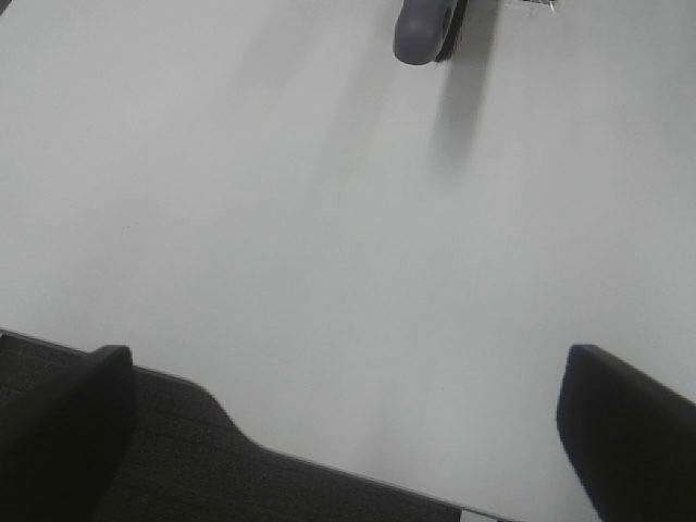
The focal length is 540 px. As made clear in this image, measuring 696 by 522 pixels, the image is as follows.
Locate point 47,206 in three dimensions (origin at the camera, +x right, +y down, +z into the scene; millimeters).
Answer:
(-208, -25, 379)

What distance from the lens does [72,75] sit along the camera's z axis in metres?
0.439

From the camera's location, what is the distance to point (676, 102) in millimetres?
442

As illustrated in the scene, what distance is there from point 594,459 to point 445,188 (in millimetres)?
300

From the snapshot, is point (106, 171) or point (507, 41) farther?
point (507, 41)

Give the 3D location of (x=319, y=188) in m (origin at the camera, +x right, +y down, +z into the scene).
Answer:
(-0.021, -0.039, 0.393)

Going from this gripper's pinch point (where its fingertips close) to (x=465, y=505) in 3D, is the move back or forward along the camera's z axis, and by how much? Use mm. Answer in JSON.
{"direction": "forward", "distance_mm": 177}

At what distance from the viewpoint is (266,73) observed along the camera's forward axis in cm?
44.6

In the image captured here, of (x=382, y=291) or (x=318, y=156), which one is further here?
(x=318, y=156)

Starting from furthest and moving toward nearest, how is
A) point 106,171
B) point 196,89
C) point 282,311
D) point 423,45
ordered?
point 196,89 → point 106,171 → point 282,311 → point 423,45

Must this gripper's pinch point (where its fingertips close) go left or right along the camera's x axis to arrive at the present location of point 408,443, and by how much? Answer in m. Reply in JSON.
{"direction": "right", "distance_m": 0.034}

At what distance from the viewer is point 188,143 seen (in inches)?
16.12

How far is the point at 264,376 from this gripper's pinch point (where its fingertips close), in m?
0.218

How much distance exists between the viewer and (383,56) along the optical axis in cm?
46.0

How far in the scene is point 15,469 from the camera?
79mm

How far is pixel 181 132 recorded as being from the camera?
41.4 centimetres

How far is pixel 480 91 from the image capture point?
1.453 ft

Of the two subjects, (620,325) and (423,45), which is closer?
(423,45)

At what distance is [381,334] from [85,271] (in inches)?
7.72

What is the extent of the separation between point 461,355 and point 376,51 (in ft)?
0.877

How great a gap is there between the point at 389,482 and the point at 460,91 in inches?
11.74

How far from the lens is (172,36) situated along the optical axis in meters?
0.464

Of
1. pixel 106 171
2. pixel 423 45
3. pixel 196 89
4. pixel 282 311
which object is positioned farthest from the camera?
pixel 196 89

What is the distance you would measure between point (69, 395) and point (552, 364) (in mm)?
301

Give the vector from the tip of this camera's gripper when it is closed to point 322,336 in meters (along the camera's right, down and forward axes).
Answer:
(-0.016, 0.028, 0.219)

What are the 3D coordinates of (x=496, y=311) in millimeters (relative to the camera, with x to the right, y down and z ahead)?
(95, 45, 351)

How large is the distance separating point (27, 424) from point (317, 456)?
0.243m
